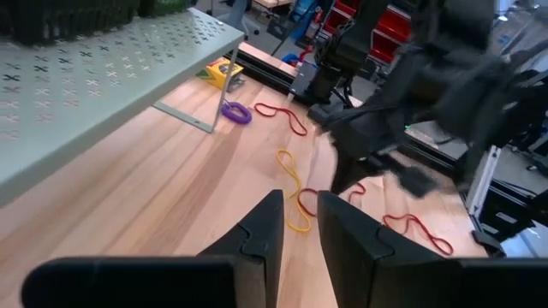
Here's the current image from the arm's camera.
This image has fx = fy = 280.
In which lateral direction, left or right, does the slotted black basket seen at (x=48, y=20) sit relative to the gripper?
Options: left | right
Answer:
left
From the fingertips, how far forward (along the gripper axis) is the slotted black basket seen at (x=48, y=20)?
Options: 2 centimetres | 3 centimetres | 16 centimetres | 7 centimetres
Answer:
7 centimetres
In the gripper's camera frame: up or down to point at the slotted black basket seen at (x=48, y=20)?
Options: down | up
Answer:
up
